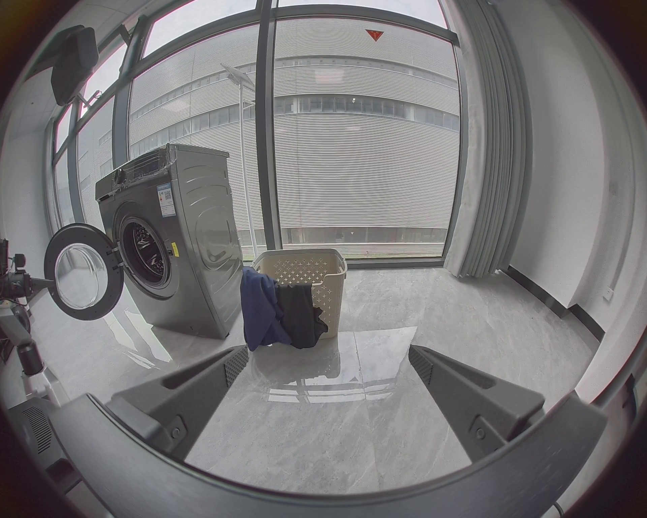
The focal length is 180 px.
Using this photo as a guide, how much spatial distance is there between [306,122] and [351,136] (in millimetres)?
313

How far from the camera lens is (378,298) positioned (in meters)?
1.019

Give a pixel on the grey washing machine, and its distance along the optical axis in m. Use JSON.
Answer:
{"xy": [203, 263], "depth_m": 0.600}

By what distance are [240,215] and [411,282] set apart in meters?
1.366

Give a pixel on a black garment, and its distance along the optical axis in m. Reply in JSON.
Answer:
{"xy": [300, 314], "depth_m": 0.613}

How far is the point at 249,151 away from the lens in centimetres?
101.9

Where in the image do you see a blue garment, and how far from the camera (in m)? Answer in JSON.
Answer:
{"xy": [259, 310], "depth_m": 0.581}

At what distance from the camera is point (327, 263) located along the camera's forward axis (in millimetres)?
849

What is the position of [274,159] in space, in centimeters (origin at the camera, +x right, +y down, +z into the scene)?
(-33.6, -67.9, 106.7)

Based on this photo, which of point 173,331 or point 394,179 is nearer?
point 173,331

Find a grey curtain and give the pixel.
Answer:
(488,149)

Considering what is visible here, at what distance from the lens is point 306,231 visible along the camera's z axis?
1319 millimetres

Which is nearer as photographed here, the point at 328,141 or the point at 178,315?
the point at 178,315

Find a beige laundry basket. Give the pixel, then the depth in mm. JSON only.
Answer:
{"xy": [330, 267], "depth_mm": 854}

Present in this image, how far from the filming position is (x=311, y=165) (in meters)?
1.112

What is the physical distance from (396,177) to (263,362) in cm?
139.2

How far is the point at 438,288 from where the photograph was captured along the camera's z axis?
1.089 m

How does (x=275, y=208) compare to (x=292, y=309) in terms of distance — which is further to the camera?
(x=275, y=208)

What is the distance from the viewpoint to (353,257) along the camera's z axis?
56.11 inches

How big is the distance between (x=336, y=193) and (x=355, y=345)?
97.9cm

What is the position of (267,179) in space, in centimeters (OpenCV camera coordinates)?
(-34.6, -49.1, 100.0)

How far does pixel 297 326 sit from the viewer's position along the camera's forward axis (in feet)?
2.072
